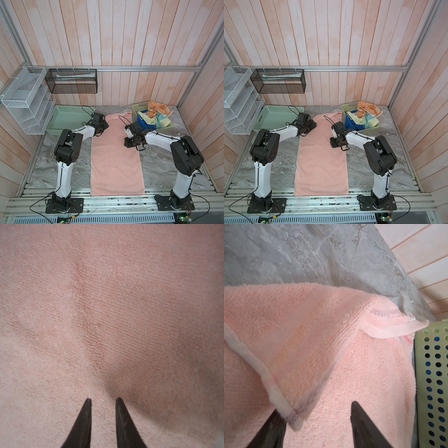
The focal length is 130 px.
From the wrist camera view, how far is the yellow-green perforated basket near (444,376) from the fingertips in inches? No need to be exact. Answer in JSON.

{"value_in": 11}

